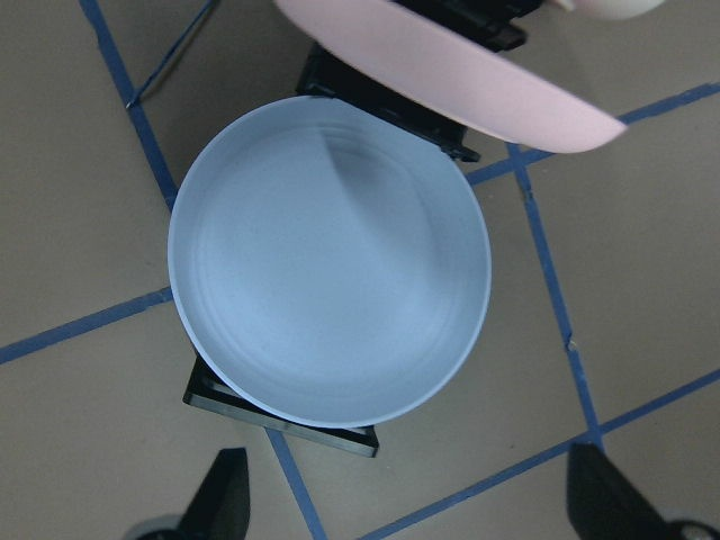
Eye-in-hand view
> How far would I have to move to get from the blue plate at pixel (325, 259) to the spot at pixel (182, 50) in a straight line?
162 millimeters.
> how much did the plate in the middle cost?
I can't tell its price from a photo.
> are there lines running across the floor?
Yes, several lines cross the floor.
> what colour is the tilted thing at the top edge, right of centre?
Pale pink.
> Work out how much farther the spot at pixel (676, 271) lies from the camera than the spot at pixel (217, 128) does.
73 millimeters.
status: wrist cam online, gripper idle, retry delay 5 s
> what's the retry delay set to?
5 s
